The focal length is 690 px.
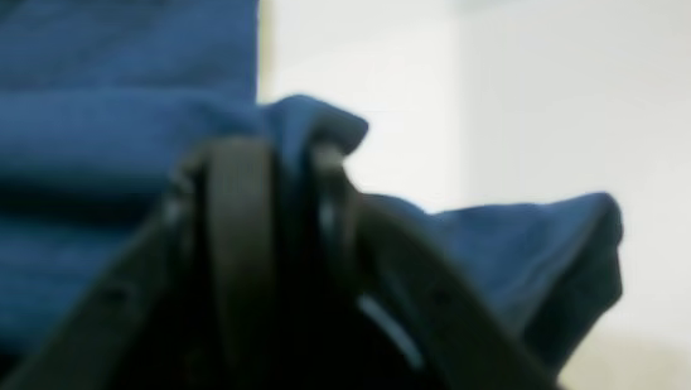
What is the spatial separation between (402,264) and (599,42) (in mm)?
197

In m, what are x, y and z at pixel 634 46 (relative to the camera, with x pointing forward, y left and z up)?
(0.261, -0.102, 0.052)

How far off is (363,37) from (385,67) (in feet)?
0.04

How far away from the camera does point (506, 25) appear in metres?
0.25

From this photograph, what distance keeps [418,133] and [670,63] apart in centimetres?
10.5

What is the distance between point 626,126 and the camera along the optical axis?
0.795 ft

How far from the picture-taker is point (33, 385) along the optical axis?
66 millimetres

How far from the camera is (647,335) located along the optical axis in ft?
0.68

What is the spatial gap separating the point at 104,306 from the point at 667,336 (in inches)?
7.05

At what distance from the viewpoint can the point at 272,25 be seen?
22.6cm

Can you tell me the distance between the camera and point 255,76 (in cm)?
19.7

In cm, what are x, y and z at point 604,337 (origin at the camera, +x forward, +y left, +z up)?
(20.2, -7.3, -4.1)

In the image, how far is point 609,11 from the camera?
26.6 centimetres

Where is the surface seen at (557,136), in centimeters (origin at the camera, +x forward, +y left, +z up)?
(23.3, -6.8, 1.8)

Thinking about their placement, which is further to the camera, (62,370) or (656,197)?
(656,197)

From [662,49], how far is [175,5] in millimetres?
174

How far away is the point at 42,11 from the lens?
0.639 ft

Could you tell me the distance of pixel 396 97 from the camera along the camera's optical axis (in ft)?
0.74
